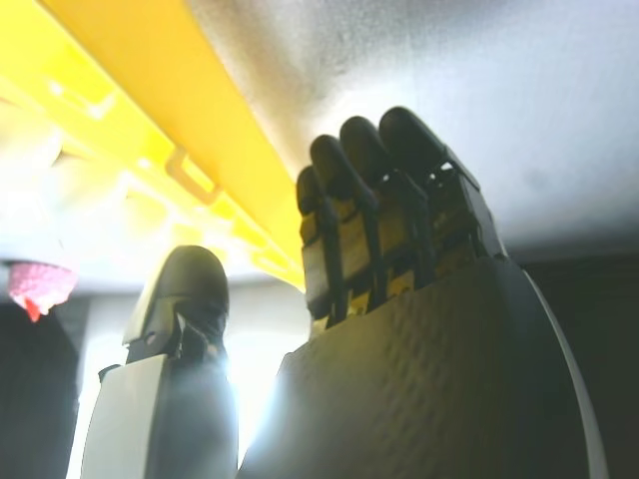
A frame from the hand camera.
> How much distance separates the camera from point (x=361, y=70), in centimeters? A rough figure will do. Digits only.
14
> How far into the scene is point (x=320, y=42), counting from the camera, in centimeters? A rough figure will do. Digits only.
13
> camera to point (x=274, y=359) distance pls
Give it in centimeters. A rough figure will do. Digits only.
44
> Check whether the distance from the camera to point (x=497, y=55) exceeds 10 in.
nope
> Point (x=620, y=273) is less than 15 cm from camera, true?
nope
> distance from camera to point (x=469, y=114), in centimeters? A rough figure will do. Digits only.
17
